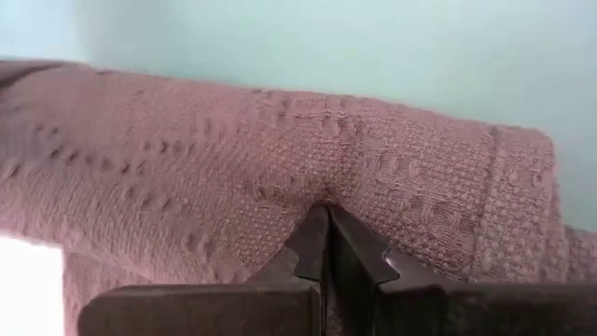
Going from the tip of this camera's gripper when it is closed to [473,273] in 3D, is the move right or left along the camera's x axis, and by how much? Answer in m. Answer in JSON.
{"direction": "right", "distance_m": 0.041}

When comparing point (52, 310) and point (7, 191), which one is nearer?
point (7, 191)

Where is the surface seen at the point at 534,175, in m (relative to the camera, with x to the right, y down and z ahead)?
(0.067, 0.001, 0.086)

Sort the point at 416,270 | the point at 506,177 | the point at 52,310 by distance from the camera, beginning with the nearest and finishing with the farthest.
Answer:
the point at 416,270
the point at 506,177
the point at 52,310

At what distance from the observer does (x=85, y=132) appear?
117 mm

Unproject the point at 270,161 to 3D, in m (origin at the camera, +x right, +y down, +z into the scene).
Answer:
(-0.011, -0.003, 0.104)

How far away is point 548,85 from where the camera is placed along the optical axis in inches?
3.36

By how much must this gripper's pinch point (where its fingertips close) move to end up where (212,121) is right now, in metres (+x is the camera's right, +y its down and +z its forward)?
(-0.042, -0.037, 0.000)

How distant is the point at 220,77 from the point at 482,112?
0.095 m

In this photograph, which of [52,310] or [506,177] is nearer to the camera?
[506,177]

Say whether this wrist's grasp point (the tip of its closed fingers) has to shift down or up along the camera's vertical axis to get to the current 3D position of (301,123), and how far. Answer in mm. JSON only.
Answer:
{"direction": "up", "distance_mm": 35}

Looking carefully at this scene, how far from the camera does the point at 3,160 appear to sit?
11.7 centimetres

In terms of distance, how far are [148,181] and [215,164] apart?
2.6 centimetres

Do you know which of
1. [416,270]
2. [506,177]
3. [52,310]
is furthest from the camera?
[52,310]

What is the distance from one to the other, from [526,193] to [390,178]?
3.8 centimetres

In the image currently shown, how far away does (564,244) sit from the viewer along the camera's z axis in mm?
84

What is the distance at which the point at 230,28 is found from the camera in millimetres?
119

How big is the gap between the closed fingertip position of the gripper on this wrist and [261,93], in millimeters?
53

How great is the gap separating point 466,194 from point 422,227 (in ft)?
0.053

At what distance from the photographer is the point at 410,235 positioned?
0.091 metres

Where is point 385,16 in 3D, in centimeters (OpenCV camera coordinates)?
(2.8, -5.1, 9.9)

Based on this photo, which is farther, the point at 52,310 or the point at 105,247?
the point at 52,310

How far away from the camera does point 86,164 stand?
0.373ft

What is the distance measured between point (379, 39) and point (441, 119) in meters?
0.034

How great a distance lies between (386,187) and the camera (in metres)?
0.094

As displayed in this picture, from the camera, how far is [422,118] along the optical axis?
0.099 m

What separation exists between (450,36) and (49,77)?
15.4 cm
